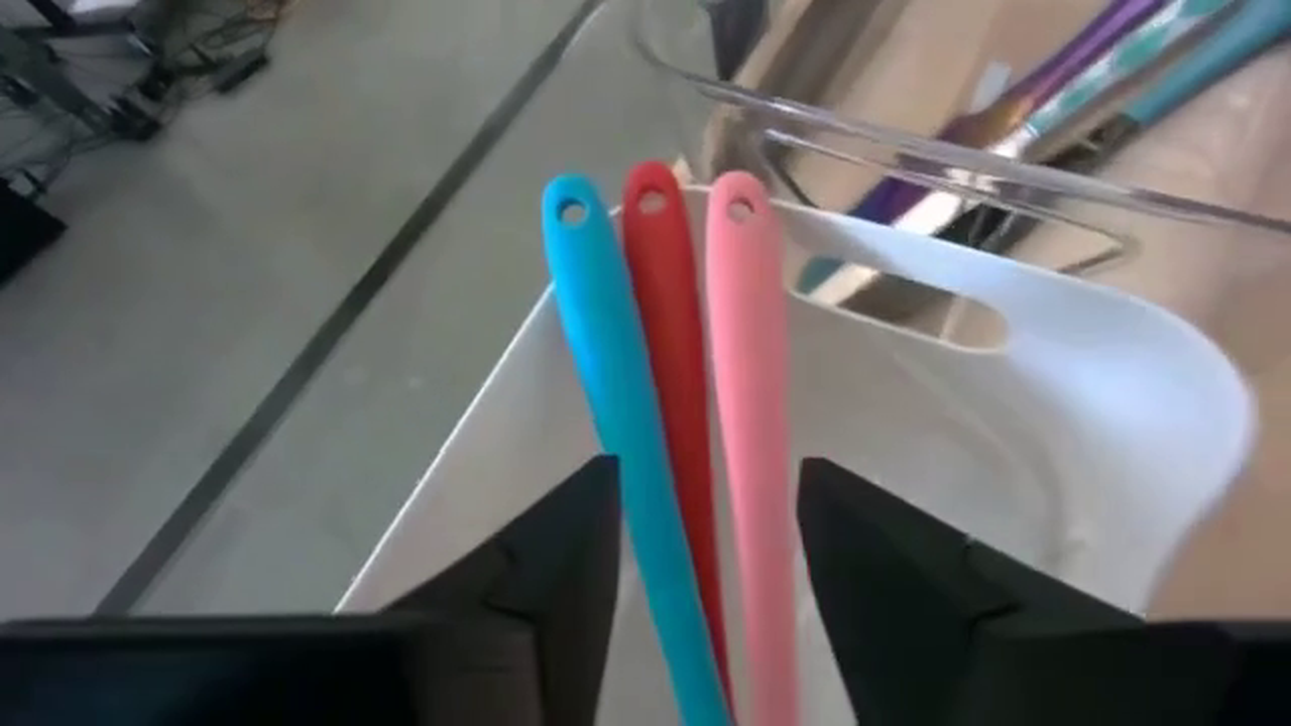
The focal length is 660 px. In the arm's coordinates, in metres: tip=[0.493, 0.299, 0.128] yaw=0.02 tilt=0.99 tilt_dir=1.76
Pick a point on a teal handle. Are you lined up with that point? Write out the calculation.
Teal handle: pixel (1207, 61)
Spot straight below the gripper: (741, 558)
Error right in the picture ≈ 0.178 m
Error up in the picture ≈ 0.176 m
Picture right, in the arm's axes = (cos(yaw), sin(yaw)) = (cos(0.02), sin(0.02)) = (1.000, 0.020)
Picture up, in the arm's axes = (-sin(yaw), cos(yaw)) = (-0.020, 1.000)
Move = error right × picture right + error up × picture up = 0.178 × (1.000, 0.020) + 0.176 × (-0.020, 1.000) = (0.174, 0.180) m
New position = tip + move = (0.493, 0.299) + (0.174, 0.180) = (0.667, 0.479) m
Length of the move = √(0.174² + 0.180²) = 0.250 m
Lined up (within 0.02 m)? 0.250 ≥ 0.02, so no
